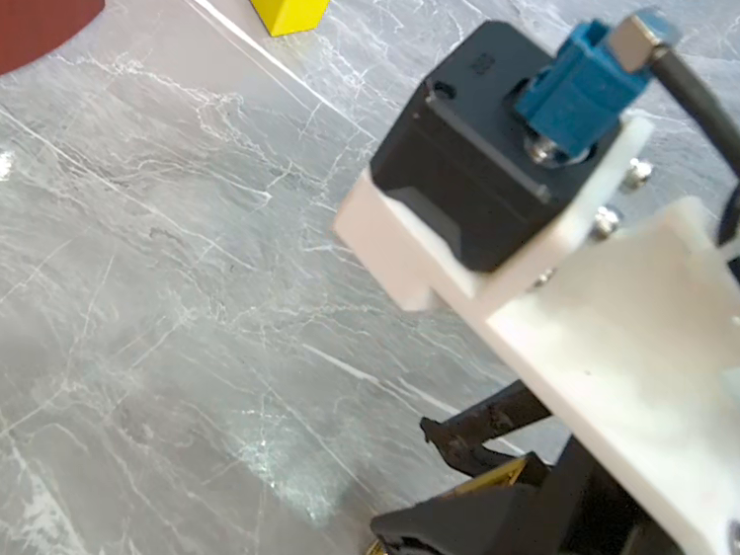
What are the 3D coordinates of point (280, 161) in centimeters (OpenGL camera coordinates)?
(-4.3, 5.0, -30.1)

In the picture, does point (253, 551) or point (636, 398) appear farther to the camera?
point (253, 551)

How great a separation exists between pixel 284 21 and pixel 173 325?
167 mm

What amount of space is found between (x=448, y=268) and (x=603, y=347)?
30mm

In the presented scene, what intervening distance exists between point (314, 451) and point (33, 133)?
164 millimetres

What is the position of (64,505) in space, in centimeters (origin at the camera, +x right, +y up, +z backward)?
(-9.8, -6.9, -20.4)

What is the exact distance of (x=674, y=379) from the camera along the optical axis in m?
0.138

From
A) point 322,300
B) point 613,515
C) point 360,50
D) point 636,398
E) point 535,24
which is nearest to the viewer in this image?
point 636,398

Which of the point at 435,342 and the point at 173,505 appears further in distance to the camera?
the point at 435,342

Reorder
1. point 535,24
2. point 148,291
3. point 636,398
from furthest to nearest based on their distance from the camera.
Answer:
point 535,24 → point 148,291 → point 636,398

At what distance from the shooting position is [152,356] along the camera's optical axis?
236 mm

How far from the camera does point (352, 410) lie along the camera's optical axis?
0.864ft

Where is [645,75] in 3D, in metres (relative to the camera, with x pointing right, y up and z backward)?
(0.040, 0.029, -0.111)

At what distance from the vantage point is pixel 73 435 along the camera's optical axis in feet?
0.700

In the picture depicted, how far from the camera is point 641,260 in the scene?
0.134 m

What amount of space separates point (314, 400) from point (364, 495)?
0.116 ft

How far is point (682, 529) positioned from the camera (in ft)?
0.436

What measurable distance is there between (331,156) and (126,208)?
0.338 feet

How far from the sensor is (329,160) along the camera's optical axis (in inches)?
12.33

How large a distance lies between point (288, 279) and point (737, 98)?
0.347 m

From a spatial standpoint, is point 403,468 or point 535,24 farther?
point 535,24

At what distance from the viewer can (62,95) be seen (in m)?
0.266

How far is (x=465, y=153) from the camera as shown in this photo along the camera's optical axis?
0.387ft
